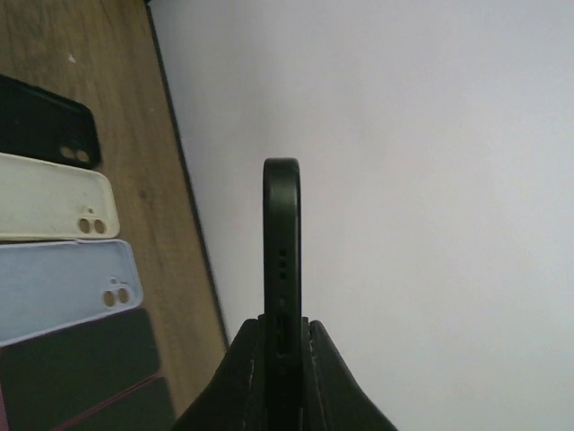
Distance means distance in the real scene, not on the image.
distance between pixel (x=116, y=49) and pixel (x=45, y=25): 10.5 centimetres
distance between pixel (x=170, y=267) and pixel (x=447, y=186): 36.1 centimetres
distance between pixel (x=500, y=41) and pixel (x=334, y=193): 26.7 centimetres
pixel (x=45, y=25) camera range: 39.4 centimetres
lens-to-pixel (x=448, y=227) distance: 42.3 centimetres
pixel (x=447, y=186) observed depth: 42.6 centimetres
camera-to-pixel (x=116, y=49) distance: 49.2 centimetres
